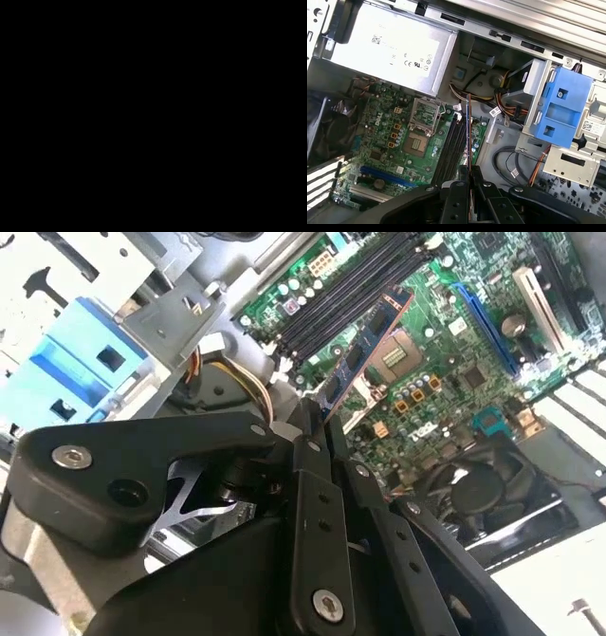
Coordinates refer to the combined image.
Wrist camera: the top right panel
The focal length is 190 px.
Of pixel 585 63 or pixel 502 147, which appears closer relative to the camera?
pixel 585 63

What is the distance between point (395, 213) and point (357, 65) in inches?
7.20

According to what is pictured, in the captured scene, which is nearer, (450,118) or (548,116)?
(548,116)

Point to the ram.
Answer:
[468,133]

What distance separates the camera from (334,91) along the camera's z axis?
0.251 meters

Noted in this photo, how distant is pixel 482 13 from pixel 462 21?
2.3cm

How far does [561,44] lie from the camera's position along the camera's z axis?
19.4 cm

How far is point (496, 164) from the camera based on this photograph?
371mm

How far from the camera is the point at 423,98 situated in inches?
12.76

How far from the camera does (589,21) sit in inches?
7.43

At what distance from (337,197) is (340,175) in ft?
0.142

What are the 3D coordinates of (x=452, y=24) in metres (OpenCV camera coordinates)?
(-0.005, -0.097, 0.199)

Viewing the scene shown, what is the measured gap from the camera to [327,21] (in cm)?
19.5

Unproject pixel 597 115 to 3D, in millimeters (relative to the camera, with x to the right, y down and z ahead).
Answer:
(160, 1, 207)

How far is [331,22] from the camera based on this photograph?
196mm

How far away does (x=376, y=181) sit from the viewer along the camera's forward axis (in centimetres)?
35.1

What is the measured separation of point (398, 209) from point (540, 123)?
0.557 ft
